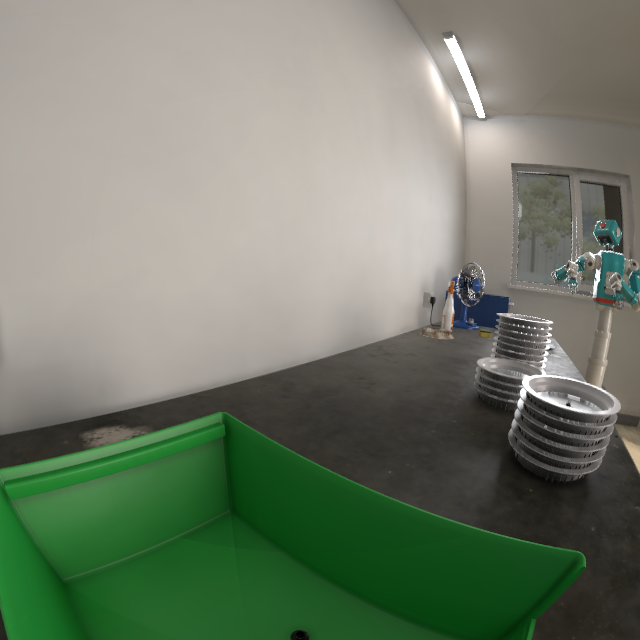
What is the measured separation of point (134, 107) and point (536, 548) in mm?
714

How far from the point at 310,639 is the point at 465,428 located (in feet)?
1.400

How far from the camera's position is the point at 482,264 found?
2.428 m

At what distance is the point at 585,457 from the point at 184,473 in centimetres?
47.6

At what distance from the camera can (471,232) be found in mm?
2457

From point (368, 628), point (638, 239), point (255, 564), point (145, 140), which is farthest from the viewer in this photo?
point (638, 239)

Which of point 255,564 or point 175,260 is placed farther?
point 175,260

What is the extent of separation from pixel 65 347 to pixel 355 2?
5.211 feet

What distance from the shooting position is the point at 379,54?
3.107 ft

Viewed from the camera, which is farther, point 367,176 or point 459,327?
point 459,327

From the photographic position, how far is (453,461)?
35.9 cm

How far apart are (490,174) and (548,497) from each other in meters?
2.886

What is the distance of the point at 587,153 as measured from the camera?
160.1 cm

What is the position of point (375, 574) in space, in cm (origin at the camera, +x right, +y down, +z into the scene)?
(3.8, 17.6, 15.0)

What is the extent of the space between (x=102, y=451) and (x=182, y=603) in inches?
5.17

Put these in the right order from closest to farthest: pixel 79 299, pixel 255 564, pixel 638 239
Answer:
pixel 255 564, pixel 79 299, pixel 638 239

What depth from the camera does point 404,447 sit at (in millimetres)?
402

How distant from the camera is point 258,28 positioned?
493mm

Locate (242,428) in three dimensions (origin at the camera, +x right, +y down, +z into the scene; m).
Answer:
(-0.062, 0.087, 0.221)

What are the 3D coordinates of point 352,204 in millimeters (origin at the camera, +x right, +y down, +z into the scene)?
(108, -383, 931)

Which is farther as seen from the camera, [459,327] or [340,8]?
[459,327]

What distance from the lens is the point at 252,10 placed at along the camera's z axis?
0.457m

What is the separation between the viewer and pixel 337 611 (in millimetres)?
145
